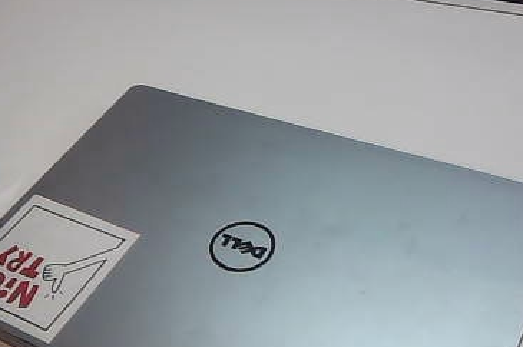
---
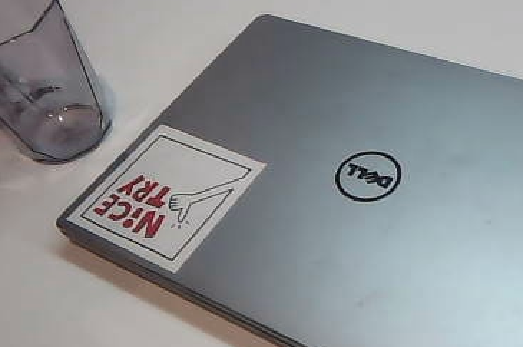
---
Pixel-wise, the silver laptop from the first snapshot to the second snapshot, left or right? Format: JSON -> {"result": "right"}
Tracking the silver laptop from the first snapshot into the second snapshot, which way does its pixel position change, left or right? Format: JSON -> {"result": "right"}
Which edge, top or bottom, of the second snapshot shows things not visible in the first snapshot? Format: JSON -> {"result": "bottom"}
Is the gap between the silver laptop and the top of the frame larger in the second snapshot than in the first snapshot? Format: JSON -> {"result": "no"}
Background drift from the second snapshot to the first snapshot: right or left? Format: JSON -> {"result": "left"}
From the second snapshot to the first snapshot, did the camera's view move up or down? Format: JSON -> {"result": "up"}
